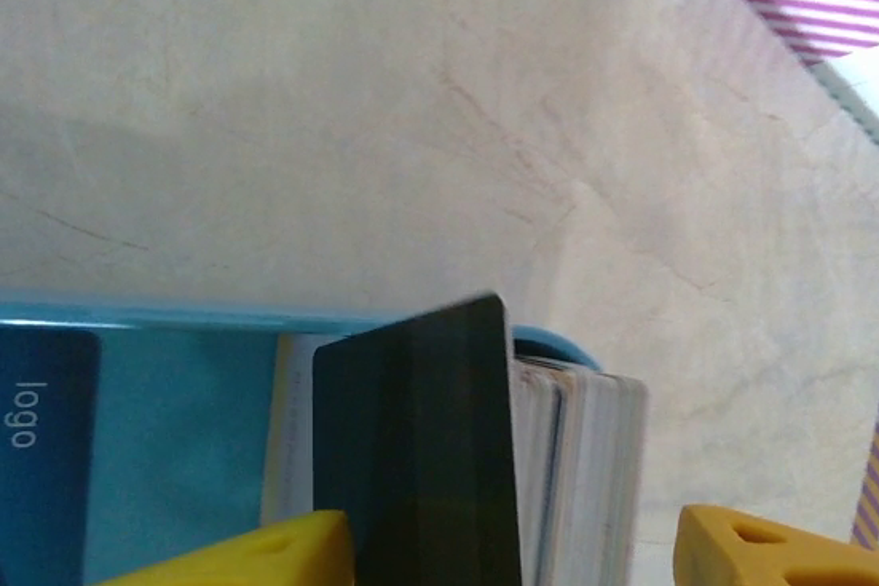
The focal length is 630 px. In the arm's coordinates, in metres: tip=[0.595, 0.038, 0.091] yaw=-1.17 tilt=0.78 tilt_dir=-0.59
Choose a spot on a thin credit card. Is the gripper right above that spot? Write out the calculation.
Thin credit card: at (48, 364)
Where the gripper would land: (330, 447)
Gap right in the image ≈ -0.052 m
Gap up in the image ≈ 0.024 m
Image right, in the arm's axes = (cos(yaw), sin(yaw)) = (cos(-1.17), sin(-1.17)) = (0.390, -0.921)
Image up, in the arm's axes = (-sin(yaw), cos(yaw)) = (0.921, 0.390)
Move = gap right × image right + gap up × image up = -0.052 × (0.390, -0.921) + 0.024 × (0.921, 0.390) = (0.002, 0.057) m
New position = tip + move = (0.595, 0.038) + (0.002, 0.057) = (0.597, 0.095) m
Length of the move = √(0.002² + 0.057²) = 0.057 m
Lined up (within 0.02 m)? 0.057 ≥ 0.02, so no
